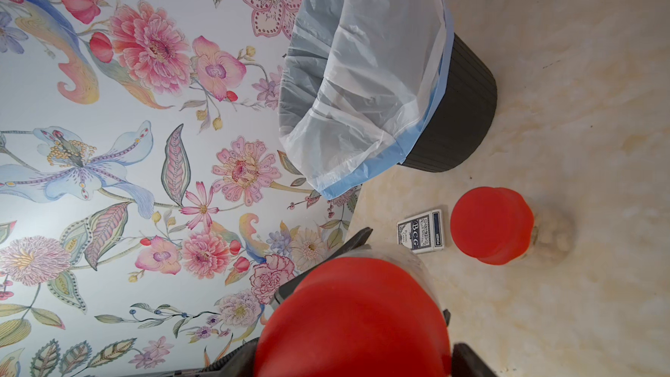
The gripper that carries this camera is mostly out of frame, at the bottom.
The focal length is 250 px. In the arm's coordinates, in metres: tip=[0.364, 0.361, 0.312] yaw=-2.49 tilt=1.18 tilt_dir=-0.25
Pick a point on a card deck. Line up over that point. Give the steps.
Card deck: pixel (421, 234)
Where the gripper would land: (356, 363)
Error right in the image ~ -0.213 m (measured parallel to the ground, though from here the point appears right of the landing spot)
Error up in the image ~ 0.146 m
Image right, in the arm's axes = (cos(yaw), sin(yaw)) = (cos(-2.49), sin(-2.49)) = (-0.795, -0.606)
Image up, in the arm's axes = (-sin(yaw), cos(yaw)) = (0.606, -0.795)
Move = error right * image right + error up * image up = -0.213 * (-0.795, -0.606) + 0.146 * (0.606, -0.795) = (0.258, 0.013) m
Target = tip + move = (0.364, 0.361) + (0.258, 0.013) = (0.622, 0.374) m
Distance to move = sqrt(0.258**2 + 0.013**2) = 0.258 m
Already lined up (within 0.02 m)? 0.258 >= 0.02, so no
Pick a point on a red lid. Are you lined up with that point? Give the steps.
Red lid: pixel (350, 354)
Where the gripper would land: (356, 363)
Error right in the image ~ 0.018 m (measured parallel to the ground, though from here the point appears left of the landing spot)
Error up in the image ~ 0.005 m
Image right, in the arm's axes = (cos(yaw), sin(yaw)) = (cos(-2.49), sin(-2.49)) = (-0.795, -0.606)
Image up, in the arm's axes = (-sin(yaw), cos(yaw)) = (0.606, -0.795)
Move = error right * image right + error up * image up = 0.018 * (-0.795, -0.606) + 0.005 * (0.606, -0.795) = (-0.011, -0.015) m
Target = tip + move = (0.364, 0.361) + (-0.011, -0.015) = (0.353, 0.346) m
Distance to move = sqrt((-0.011)**2 + (-0.015)**2) = 0.019 m
Lined up (within 0.02 m)? 0.019 < 0.02, so yes
